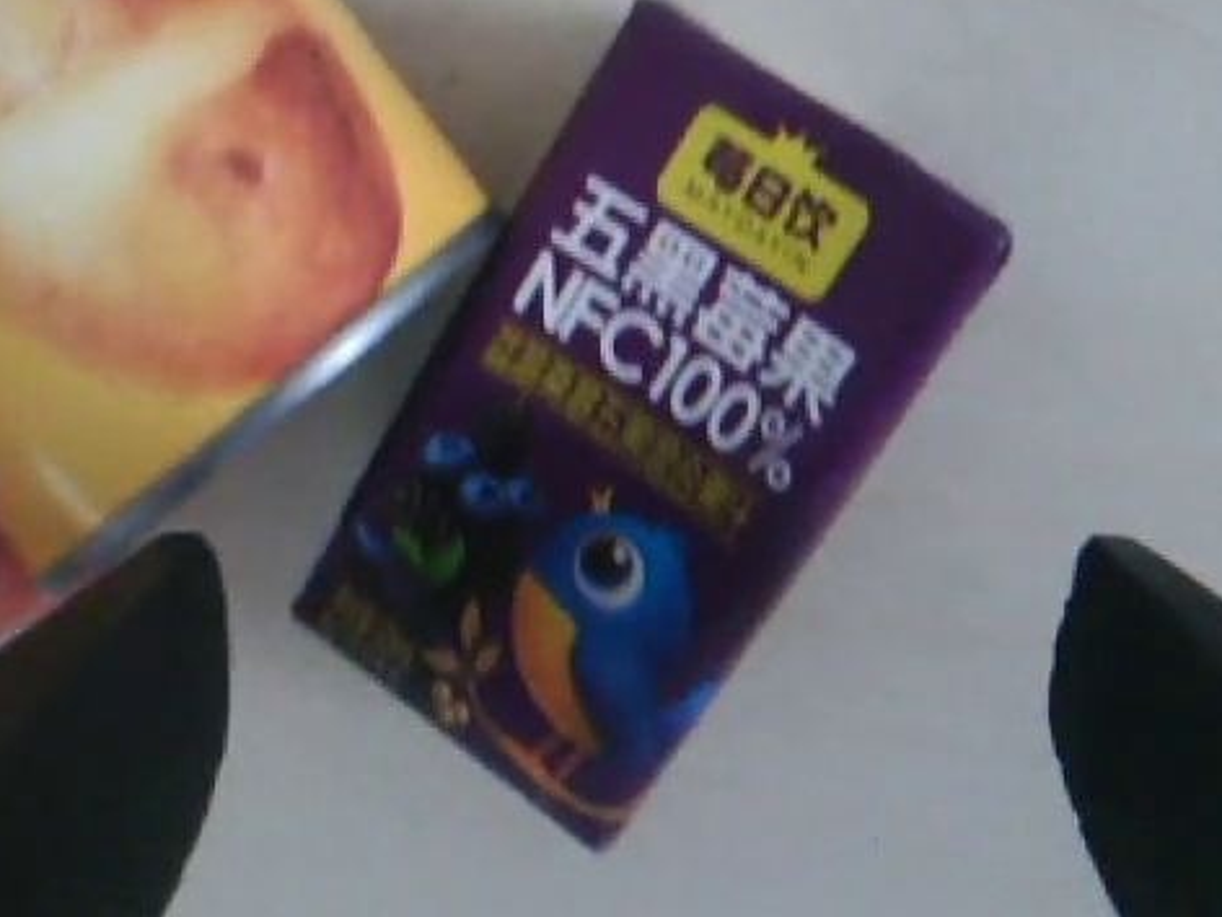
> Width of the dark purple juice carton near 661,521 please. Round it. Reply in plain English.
5 cm wide.
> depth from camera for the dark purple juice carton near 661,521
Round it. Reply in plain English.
Depth: 15 cm.
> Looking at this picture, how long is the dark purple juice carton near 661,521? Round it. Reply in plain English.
Around 9 cm, longest side.
